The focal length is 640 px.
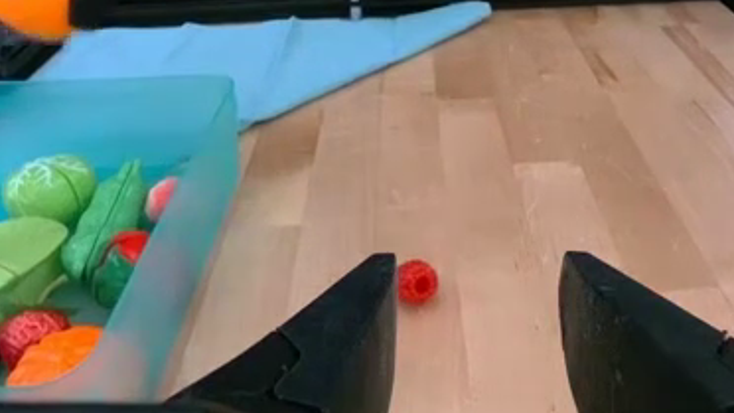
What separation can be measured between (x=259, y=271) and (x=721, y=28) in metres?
0.526

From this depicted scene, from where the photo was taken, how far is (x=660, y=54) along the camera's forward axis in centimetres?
56.6

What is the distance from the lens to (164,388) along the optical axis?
31.4 cm

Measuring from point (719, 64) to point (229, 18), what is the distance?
1.650 ft

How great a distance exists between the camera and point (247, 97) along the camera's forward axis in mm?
546

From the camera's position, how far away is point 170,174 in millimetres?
458

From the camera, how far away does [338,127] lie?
502mm

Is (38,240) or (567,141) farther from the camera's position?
(567,141)

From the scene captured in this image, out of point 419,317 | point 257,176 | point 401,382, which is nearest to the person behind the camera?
point 401,382

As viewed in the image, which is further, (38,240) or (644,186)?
(644,186)

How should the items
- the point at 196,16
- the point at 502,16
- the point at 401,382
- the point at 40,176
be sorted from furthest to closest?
the point at 196,16 > the point at 502,16 > the point at 40,176 > the point at 401,382

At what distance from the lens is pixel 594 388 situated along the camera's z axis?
0.087 metres

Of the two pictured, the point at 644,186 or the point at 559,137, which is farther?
the point at 559,137

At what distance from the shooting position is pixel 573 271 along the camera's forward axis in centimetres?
9.8

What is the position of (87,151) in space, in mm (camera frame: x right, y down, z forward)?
(-196, -40, 467)

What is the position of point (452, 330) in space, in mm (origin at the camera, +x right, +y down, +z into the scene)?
(44, 63, 326)

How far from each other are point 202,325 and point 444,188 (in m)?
0.176

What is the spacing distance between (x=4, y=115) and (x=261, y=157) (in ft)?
0.573

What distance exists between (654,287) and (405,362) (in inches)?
5.58

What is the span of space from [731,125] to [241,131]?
1.239ft

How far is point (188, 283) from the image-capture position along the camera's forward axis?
348mm

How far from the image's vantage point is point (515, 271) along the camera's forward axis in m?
0.357

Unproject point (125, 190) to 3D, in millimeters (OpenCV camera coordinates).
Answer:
(-145, -10, 398)
